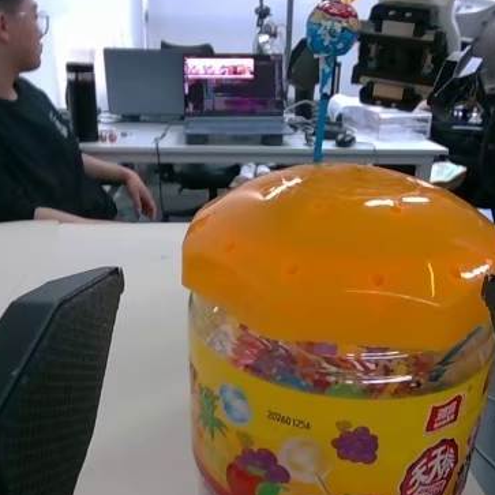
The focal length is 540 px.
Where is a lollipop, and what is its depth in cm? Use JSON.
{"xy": [332, 26], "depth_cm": 26.3}
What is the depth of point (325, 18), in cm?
26.2
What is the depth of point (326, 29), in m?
0.263
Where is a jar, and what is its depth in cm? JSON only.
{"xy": [344, 347], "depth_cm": 18.6}
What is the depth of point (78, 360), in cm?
7.7
